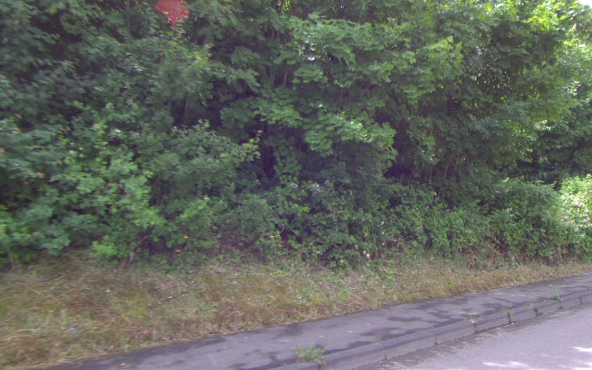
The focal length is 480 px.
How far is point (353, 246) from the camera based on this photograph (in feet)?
28.9

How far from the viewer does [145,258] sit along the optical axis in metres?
6.21

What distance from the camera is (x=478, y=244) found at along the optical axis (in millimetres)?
11143

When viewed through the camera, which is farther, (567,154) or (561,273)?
(567,154)

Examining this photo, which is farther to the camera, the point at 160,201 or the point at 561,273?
the point at 561,273

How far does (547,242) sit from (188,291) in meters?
10.2

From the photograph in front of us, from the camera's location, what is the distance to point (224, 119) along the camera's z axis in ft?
26.2

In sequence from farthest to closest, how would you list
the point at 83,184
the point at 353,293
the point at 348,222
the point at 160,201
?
the point at 348,222 → the point at 353,293 → the point at 160,201 → the point at 83,184

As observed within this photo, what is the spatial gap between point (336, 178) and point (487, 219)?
4.99 meters

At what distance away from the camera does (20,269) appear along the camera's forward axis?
5.35 meters

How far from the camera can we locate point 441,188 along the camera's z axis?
11947 millimetres

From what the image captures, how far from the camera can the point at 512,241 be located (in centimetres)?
1165

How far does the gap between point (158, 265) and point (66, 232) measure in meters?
1.24

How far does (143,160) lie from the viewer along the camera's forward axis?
607 centimetres

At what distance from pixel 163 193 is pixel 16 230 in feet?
6.16

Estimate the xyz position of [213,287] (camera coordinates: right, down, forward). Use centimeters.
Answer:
(-109, 132, 624)

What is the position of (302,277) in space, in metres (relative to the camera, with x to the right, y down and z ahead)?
(0.11, 1.42, 7.51)

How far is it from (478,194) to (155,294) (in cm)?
984

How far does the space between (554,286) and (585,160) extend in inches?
358

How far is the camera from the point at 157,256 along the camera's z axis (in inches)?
247

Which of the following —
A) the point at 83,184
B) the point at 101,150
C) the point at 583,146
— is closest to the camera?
the point at 83,184

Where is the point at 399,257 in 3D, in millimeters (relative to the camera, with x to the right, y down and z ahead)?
(2088, 1408, 9584)

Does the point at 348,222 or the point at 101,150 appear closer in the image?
the point at 101,150
